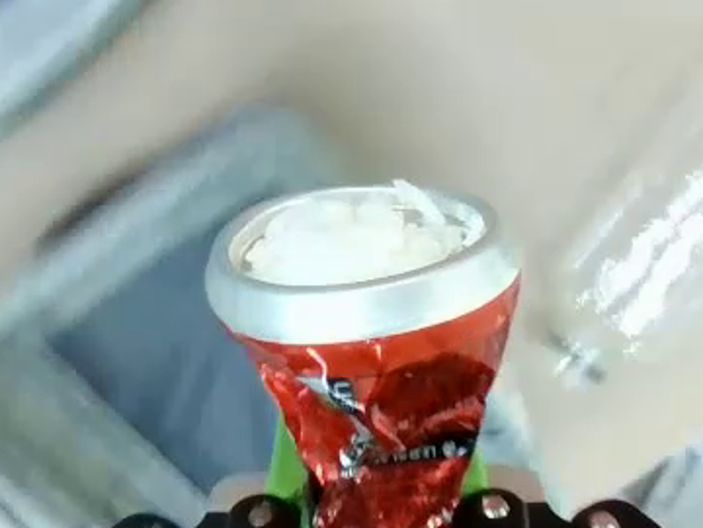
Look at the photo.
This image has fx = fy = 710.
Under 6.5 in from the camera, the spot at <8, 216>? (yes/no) no
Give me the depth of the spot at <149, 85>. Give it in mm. about 323 mm
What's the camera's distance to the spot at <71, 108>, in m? about 0.320 m
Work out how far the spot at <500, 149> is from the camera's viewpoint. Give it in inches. about 14.3 in
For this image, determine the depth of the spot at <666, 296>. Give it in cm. about 42.0 cm
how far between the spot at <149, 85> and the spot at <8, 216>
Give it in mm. about 101 mm
